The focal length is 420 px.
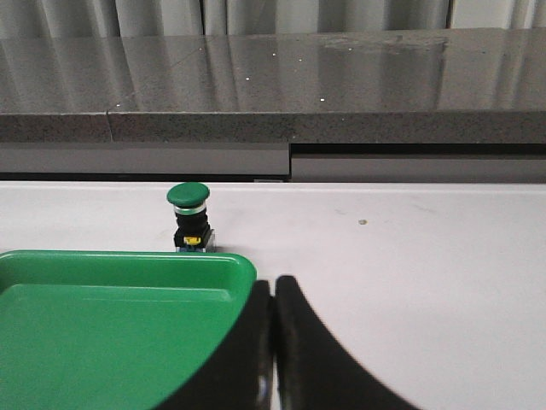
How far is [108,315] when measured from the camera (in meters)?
0.353

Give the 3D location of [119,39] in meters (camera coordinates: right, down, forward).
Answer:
(-0.348, -0.359, 0.979)

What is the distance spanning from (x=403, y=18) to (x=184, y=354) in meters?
0.918

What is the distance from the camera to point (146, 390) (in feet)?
0.946

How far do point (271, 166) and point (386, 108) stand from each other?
16.1 cm

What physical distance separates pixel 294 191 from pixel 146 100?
233 mm

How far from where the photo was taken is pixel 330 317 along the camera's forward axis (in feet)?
1.130

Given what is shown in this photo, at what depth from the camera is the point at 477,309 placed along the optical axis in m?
0.346

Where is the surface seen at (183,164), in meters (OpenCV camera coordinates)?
(-0.115, -0.041, 0.561)

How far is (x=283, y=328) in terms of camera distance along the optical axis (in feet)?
0.284

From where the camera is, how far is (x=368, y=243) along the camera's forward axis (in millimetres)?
430

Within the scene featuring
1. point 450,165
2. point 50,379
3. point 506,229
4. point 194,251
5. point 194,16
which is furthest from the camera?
point 194,16

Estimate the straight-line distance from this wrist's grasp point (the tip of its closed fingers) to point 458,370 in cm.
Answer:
23.9

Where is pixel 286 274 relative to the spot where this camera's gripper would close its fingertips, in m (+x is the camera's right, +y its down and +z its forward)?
(0.012, 0.042, 0.275)

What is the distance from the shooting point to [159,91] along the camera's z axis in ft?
1.956

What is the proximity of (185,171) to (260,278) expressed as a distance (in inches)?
9.20

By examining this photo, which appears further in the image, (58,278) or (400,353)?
(58,278)

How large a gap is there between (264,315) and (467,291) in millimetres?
328

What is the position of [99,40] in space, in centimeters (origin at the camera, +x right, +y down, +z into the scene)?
(-39.4, -35.6, 97.7)

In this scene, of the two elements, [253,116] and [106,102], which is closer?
[253,116]

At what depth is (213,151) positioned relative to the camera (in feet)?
1.796

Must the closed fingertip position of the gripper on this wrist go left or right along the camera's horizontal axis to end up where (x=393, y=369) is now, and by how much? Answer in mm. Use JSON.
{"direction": "right", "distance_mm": 84}

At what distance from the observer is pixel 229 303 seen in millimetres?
362

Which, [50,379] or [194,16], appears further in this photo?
[194,16]

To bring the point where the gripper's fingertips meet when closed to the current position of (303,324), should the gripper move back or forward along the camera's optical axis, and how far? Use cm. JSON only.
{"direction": "back", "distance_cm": 3.0}

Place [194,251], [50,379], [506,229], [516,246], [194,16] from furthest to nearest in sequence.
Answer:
[194,16]
[506,229]
[516,246]
[194,251]
[50,379]

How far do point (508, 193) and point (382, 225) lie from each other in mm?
175
